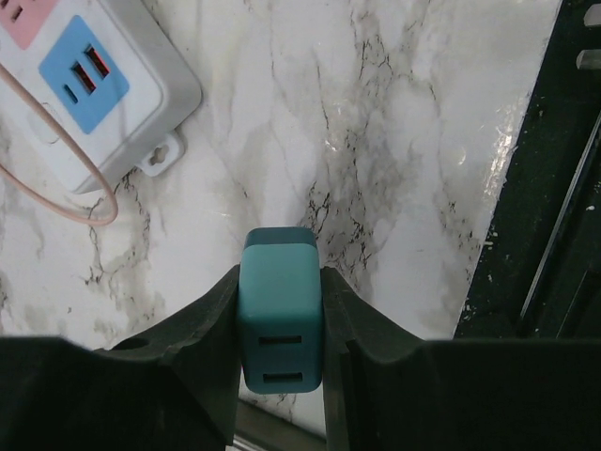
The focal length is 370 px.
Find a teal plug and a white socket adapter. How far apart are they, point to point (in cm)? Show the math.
Teal plug: at (280, 312), depth ~ 10.6 cm
White socket adapter: at (95, 60), depth ~ 14.7 cm
Difference across the image ~ 12.0 cm
Depth difference = 14.7 - 10.6 = 4.1 cm
Distance = sqrt(difference across the image**2 + depth difference**2) = sqrt(12.0**2 + 4.1**2) = 12.7 cm
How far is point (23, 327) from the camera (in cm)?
27.3
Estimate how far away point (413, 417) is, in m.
0.04
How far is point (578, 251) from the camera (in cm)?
14.9
